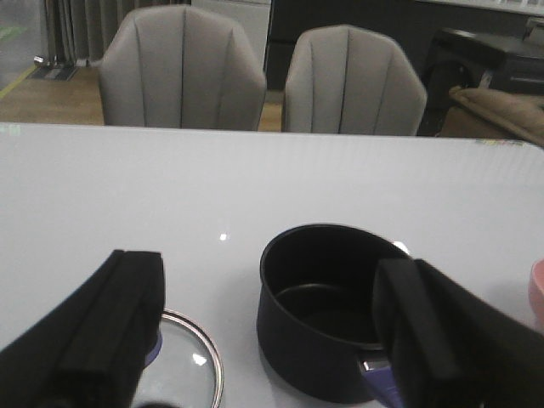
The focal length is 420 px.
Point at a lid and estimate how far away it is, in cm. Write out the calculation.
Position in the image: (184, 377)
Endpoints: (154, 359), (223, 383)
Size in pixels = sqrt((223 - 154)**2 + (383 - 359)**2) = 73 px
True size ~ 7.1 cm
Distance from the camera = focal length * true size / size in pixels = 420 * 7.1 / 73 = 40.8 cm
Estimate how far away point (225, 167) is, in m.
0.76
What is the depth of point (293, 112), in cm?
126.6
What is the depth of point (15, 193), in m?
0.61
